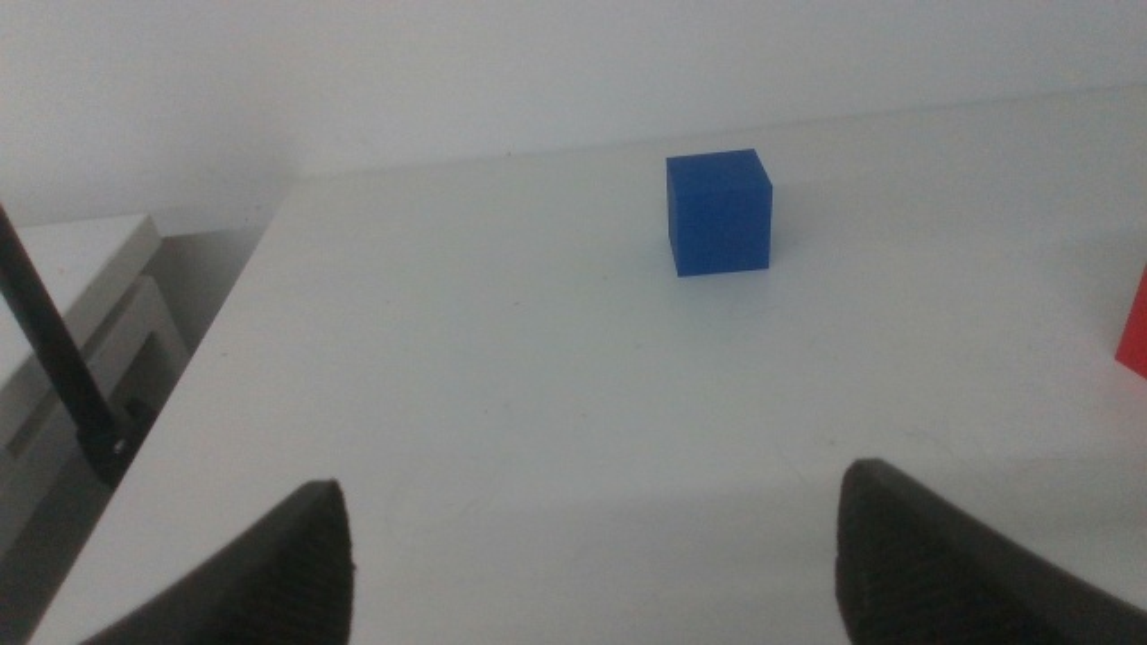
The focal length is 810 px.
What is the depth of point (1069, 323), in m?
0.375
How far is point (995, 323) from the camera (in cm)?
38.2
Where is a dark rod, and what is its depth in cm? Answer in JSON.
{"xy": [25, 294], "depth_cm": 44.1}
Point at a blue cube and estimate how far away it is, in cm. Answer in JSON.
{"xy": [719, 181], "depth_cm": 42.6}
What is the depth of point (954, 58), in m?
0.590
